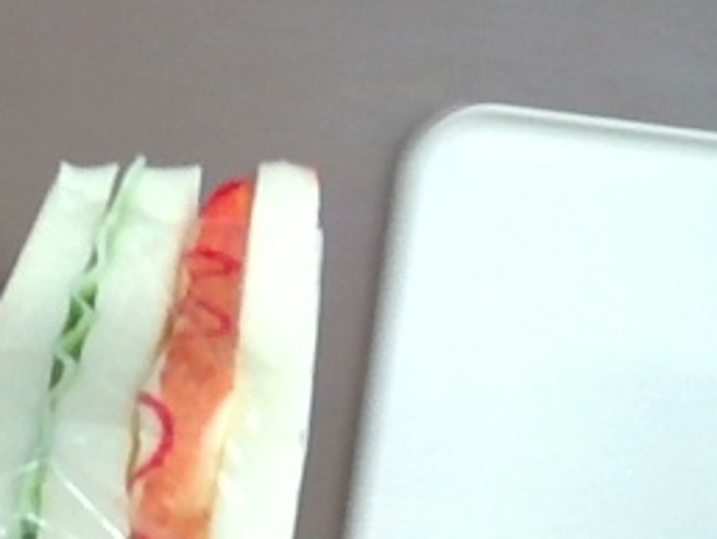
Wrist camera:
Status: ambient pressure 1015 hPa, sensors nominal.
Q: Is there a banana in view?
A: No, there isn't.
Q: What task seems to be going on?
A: It may be moving packaged food to or from the pale object beside it, though no motion is visible.
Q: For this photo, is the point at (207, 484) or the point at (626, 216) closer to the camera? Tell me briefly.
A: The point at (207, 484) is in front.
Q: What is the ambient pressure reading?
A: 1015 hPa
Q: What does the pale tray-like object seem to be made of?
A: It seems to be made of smooth, pale plastic.
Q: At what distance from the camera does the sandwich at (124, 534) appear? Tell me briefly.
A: About 12.1 cm.
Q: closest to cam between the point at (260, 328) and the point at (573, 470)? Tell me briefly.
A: The point at (260, 328) is closer.
